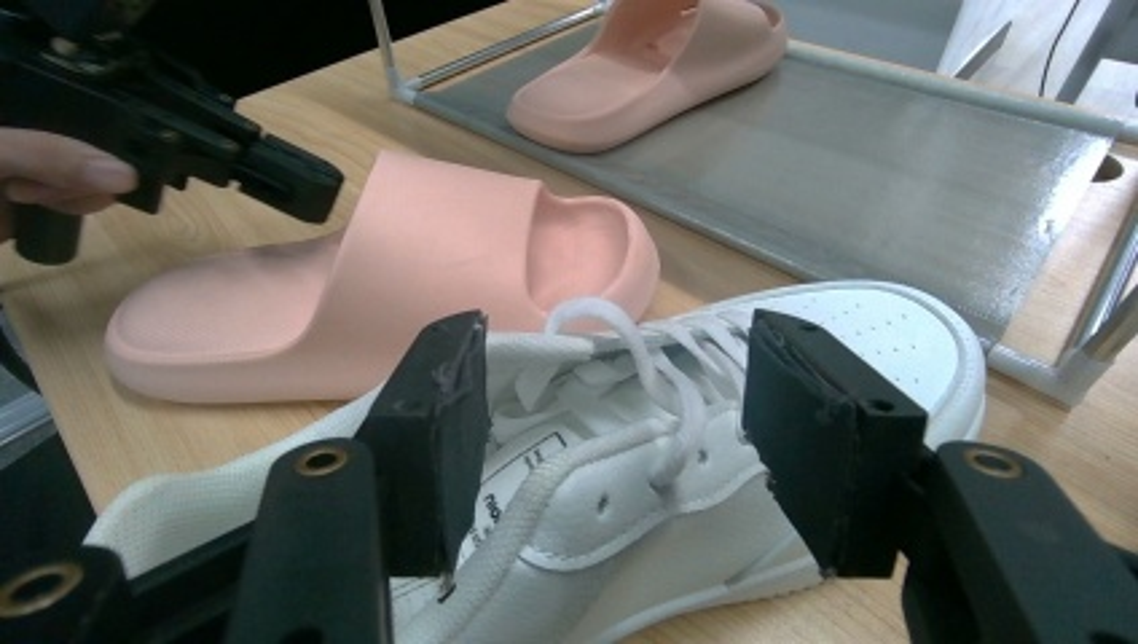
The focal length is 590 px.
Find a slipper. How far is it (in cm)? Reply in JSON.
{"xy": [406, 269], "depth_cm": 22.3}
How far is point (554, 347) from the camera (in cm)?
15.3
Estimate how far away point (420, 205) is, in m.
0.234
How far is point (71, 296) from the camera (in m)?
0.326
